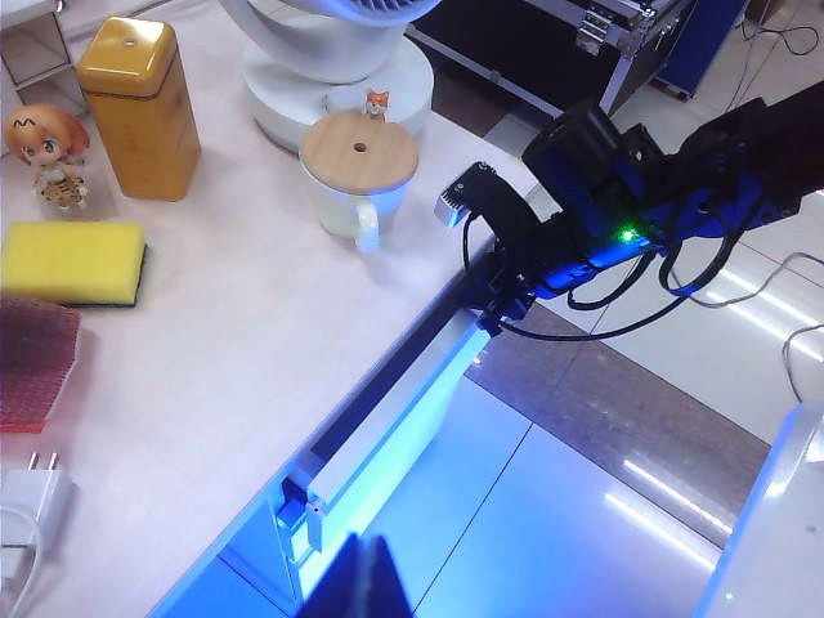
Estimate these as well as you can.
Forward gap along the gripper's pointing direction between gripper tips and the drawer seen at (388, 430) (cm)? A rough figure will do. 29
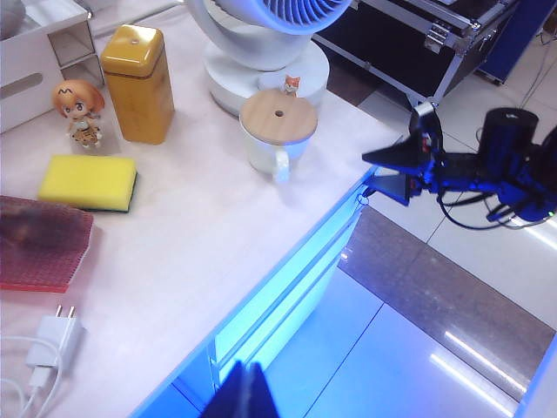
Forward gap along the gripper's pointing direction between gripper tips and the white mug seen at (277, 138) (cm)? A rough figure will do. 42
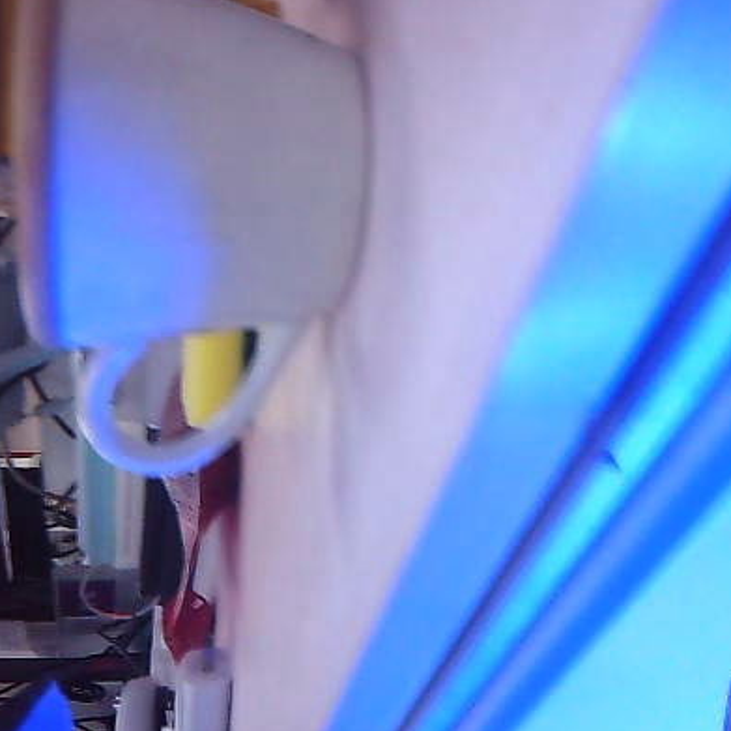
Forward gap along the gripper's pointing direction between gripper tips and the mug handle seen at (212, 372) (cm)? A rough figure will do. 30
